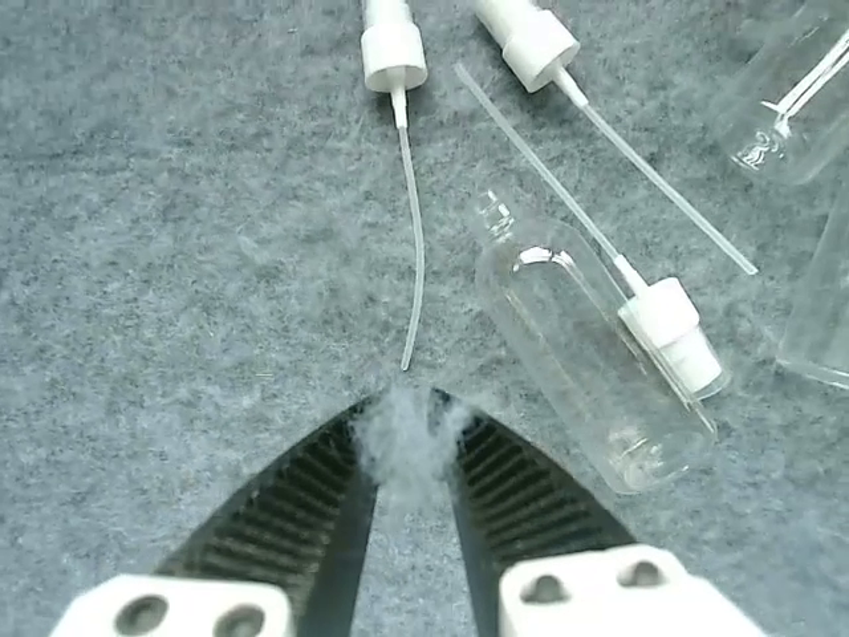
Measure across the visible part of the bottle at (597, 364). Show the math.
Real size ≈ 12.9 cm
Endpoints: (481, 197), (674, 475)
Size in pixels = √((674 − 481)² + (475 − 197)²) = 338 px
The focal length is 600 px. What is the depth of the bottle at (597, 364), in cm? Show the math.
Depth = focal length × real size ÷ size in pixels = 600 × 12.9 ÷ 338 = 22.9 cm
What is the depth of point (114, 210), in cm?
24.2
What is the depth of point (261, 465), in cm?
23.8
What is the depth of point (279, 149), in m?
0.24
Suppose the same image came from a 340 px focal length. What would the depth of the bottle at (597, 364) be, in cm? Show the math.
Depth = focal length × real size ÷ size in pixels = 340 × 12.9 ÷ 338 = 13.0 cm
